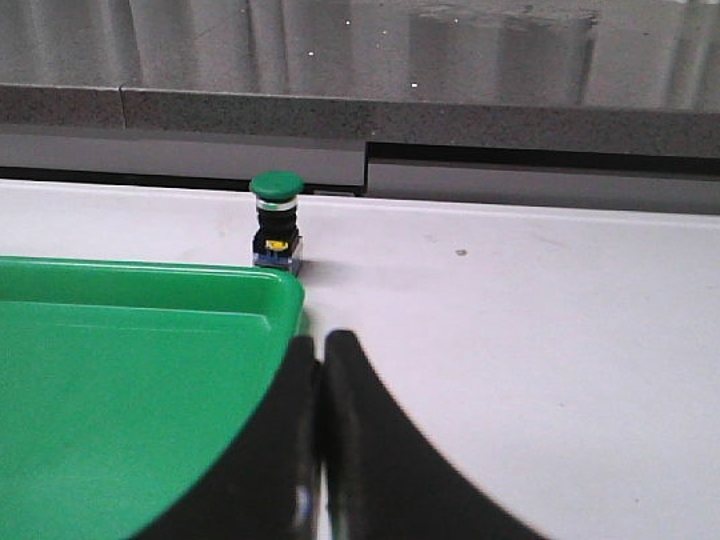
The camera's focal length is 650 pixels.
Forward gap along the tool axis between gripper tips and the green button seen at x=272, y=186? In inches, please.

Along where the gripper points, the separation between its tips and the green button seen at x=272, y=186 is 13.1 inches.

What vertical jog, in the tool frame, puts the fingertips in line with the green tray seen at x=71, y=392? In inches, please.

For the arm to point straight at the green tray seen at x=71, y=392, its up/down shift in the gripper frame is 6.3 inches down.

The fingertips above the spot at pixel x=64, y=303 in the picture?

No.

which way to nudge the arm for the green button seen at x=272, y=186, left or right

Aligning the TCP with the green button seen at x=272, y=186 requires a shift to the left.

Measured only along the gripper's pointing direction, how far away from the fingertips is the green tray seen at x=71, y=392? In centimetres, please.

The approach-axis offset between the TCP and the green tray seen at x=71, y=392 is 21.7 centimetres.

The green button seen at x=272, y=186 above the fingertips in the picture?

Yes.

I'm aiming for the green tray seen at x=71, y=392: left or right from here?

Aligning the TCP with the green tray seen at x=71, y=392 requires a shift to the left.

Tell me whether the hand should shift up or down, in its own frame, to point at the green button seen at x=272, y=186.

In gripper coordinates, pointing straight at the green button seen at x=272, y=186 requires the gripper to move down.

